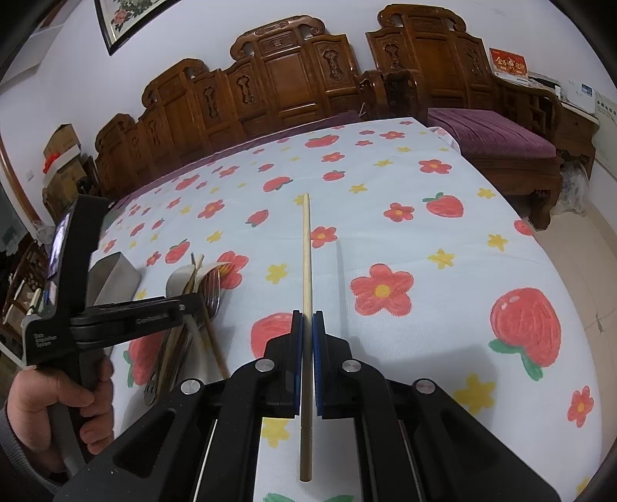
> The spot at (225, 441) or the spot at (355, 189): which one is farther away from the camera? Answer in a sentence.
In terms of distance to the camera, between the spot at (225, 441) and the spot at (355, 189) the larger belongs to the spot at (355, 189).
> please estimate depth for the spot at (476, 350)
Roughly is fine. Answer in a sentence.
The spot at (476, 350) appears at a camera distance of 133 mm.
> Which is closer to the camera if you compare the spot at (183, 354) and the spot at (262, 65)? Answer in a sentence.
Measured from the camera, the closer of the spot at (183, 354) and the spot at (262, 65) is the spot at (183, 354).
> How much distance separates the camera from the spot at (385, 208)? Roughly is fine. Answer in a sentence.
Seen from the camera, the spot at (385, 208) lies at a depth of 269 mm.
